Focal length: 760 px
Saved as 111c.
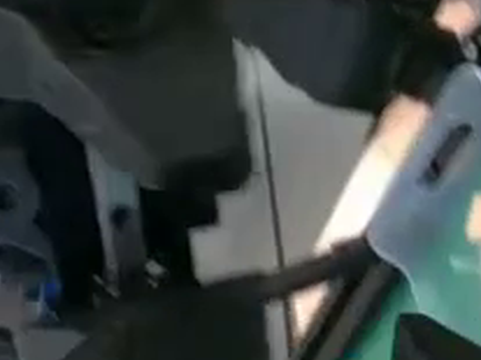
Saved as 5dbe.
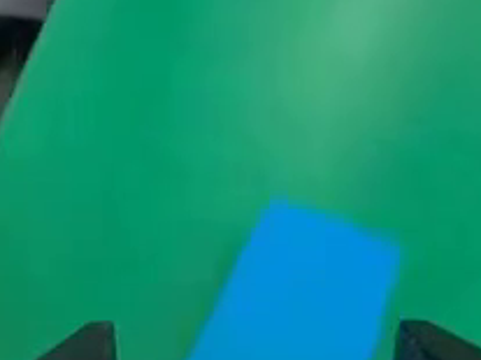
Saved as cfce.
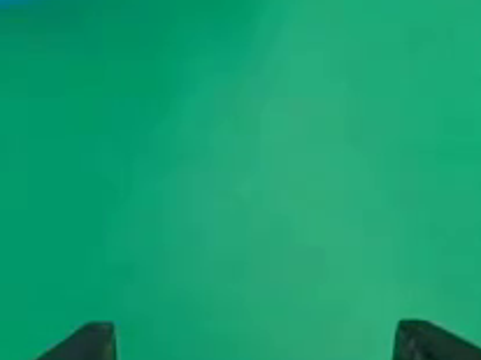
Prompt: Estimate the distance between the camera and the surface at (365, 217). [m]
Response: 0.286 m

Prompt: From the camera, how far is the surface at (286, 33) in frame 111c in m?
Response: 0.517 m

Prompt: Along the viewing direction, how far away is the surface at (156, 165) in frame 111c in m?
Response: 0.104 m

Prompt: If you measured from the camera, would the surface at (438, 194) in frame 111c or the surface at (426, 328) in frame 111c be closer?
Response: the surface at (426, 328) in frame 111c

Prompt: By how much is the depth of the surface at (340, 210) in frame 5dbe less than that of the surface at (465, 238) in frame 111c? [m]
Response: 0.325 m

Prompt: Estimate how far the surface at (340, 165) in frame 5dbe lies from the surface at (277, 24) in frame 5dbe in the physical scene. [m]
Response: 0.058 m

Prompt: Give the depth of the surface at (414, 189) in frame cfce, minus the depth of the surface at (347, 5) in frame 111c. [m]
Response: -0.212 m

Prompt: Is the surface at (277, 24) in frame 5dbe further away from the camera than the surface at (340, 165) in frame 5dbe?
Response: yep

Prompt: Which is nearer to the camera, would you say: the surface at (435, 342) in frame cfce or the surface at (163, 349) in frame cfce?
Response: the surface at (435, 342) in frame cfce

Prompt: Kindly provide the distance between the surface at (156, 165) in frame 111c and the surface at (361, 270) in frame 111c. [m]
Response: 0.530 m

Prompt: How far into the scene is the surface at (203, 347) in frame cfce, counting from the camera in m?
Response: 0.267 m

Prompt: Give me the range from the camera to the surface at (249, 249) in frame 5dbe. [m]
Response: 0.147 m

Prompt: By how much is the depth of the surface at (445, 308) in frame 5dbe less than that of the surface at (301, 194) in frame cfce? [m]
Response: 0.126 m

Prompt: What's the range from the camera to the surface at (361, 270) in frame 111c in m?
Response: 0.617 m

